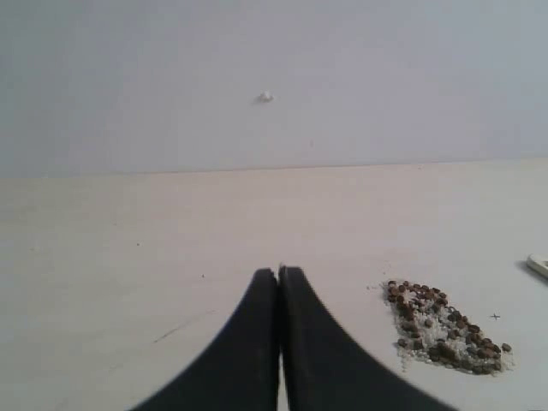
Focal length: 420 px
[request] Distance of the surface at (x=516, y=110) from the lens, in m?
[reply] 0.781
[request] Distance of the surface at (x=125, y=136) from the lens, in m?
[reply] 0.668
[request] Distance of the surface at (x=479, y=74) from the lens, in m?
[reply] 0.733
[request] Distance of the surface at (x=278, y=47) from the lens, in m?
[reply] 0.649
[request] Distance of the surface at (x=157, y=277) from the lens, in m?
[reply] 0.457
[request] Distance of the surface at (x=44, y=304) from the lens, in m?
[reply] 0.413
